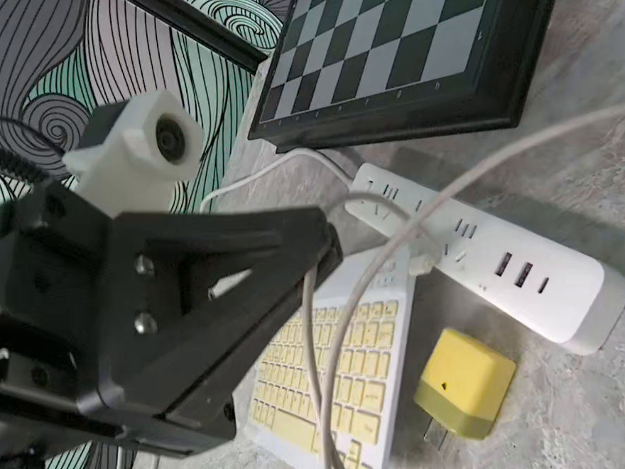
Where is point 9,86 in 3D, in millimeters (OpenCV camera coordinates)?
(-400, -180, 665)

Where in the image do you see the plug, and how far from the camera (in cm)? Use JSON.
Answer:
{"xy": [422, 260], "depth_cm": 28.8}

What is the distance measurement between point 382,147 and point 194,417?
0.980ft

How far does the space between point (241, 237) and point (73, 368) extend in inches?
2.68

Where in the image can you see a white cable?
[328, 436]

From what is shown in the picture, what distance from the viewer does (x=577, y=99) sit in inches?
10.72

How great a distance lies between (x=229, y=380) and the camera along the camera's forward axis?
0.542 ft

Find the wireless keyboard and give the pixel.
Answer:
[343, 367]

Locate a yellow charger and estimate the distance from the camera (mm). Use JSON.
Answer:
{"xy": [464, 383], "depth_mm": 246}

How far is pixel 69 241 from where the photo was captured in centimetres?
16.8

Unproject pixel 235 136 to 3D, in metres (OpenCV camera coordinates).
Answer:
(-0.127, -0.152, 0.828)

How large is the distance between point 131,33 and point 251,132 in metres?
0.292

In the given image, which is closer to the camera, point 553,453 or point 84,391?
point 84,391

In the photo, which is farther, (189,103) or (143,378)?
(189,103)

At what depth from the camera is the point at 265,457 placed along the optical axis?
0.421 meters

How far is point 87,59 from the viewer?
0.708 meters

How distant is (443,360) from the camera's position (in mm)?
261

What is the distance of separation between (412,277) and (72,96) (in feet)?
2.010

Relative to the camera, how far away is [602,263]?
212mm

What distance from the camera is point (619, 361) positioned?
0.209m

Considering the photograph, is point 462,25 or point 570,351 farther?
point 462,25
